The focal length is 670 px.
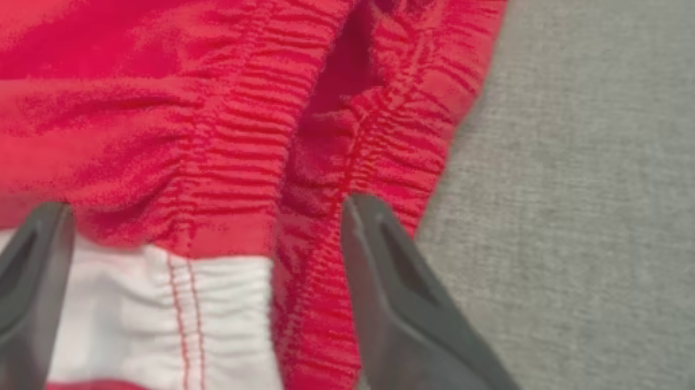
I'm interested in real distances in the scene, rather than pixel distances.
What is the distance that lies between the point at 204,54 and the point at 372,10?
0.04 meters

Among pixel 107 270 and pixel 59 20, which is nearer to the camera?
pixel 107 270

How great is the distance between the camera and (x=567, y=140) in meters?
0.16

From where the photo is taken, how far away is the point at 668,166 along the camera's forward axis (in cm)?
15.6

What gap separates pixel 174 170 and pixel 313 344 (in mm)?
39

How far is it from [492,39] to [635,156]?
40 mm

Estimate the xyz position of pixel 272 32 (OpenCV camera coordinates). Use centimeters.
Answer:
(-1.4, -3.2, 12.8)

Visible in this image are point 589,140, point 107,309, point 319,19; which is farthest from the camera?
point 589,140

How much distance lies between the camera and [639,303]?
0.14 metres

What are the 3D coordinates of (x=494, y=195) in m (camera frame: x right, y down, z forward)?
(0.030, 0.000, 0.152)

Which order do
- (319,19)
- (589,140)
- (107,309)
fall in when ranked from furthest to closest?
(589,140) > (319,19) > (107,309)

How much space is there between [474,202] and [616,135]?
3.6cm

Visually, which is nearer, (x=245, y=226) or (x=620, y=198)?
(x=245, y=226)

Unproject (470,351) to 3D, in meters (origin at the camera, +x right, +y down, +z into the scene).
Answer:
(0.013, 0.018, 0.084)

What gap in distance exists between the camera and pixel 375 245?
99 mm

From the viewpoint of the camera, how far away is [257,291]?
0.347ft

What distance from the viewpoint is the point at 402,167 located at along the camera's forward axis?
0.476 feet

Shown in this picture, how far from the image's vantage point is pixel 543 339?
0.444 ft

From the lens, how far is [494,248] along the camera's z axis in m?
0.14

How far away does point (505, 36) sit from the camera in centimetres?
17.8

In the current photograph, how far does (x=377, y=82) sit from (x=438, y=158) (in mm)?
20
